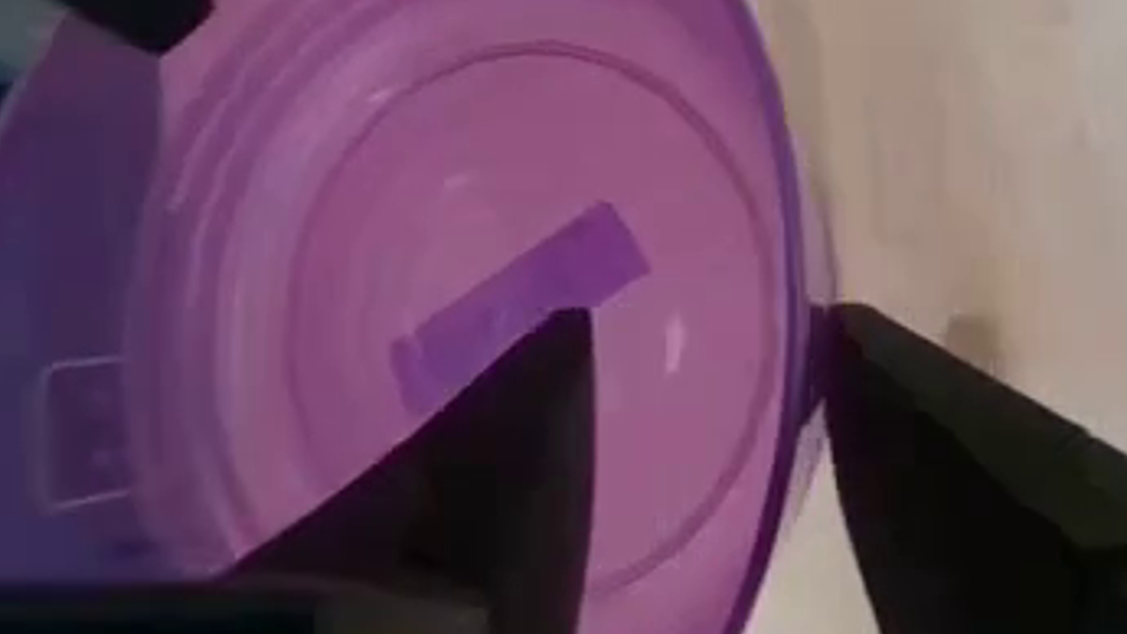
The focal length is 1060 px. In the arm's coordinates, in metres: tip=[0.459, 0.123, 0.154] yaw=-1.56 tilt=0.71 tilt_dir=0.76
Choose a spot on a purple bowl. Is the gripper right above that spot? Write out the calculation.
Purple bowl: pixel (452, 145)
Spot straight below the gripper: (1014, 333)
Error right in the image ≈ -0.045 m
Error up in the image ≈ 0.026 m
Image right, in the arm's axes = (cos(yaw), sin(yaw)) = (cos(-1.56), sin(-1.56)) = (0.011, -1.000)
Image up, in the arm's axes = (-sin(yaw), cos(yaw)) = (1.000, 0.011)
Move = error right × image right + error up × image up = -0.045 × (0.011, -1.000) + 0.026 × (1.000, 0.011) = (0.026, 0.045) m
Target = tip + move = (0.459, 0.123) + (0.026, 0.045) = (0.485, 0.168) m
Length of the move = √(0.026² + 0.045²) = 0.052 m
Lined up (within 0.02 m)? 0.052 ≥ 0.02, so no
